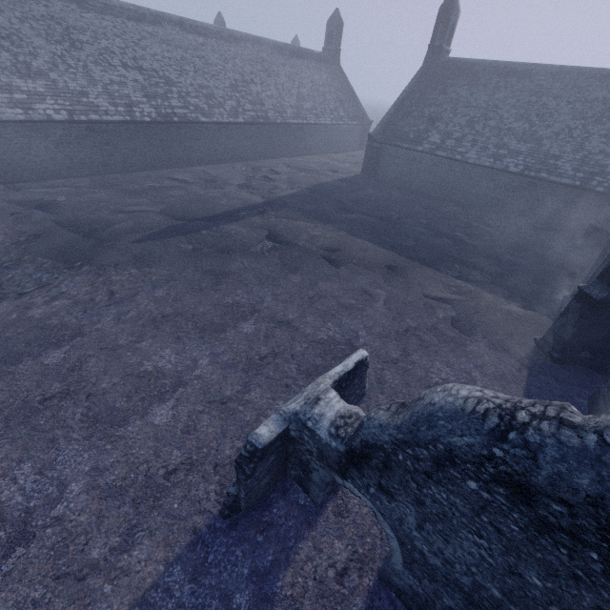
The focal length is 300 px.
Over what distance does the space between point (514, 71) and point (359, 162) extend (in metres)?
13.7

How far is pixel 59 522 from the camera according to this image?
481 centimetres

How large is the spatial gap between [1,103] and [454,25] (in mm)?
31423

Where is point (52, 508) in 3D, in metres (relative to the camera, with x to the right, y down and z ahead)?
(-4.09, 3.30, 4.95)

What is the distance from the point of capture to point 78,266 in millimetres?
10602

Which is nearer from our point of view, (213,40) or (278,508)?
(278,508)

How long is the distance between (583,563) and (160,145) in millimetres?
25857

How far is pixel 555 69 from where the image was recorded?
71.4 ft

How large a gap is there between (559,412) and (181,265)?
37.4ft

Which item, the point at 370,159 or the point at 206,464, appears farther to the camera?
the point at 370,159

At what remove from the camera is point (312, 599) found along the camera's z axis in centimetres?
443

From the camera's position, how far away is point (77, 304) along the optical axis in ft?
29.5

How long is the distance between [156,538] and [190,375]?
130 inches

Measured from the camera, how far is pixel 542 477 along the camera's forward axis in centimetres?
238

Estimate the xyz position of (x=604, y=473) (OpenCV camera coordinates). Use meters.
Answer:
(2.12, 1.19, 2.15)

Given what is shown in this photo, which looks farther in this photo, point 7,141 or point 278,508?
point 7,141

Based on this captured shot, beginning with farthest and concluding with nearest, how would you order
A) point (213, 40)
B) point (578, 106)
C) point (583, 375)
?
point (213, 40) → point (578, 106) → point (583, 375)

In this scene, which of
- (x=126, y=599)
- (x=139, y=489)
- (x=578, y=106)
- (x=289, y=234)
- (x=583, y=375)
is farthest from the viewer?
(x=578, y=106)

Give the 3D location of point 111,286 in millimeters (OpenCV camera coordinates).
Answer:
(-6290, -603, 9891)

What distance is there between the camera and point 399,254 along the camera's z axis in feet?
47.7

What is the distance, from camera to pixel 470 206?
23.0 meters

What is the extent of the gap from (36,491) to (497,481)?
6835mm

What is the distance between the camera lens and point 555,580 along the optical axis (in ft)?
8.53
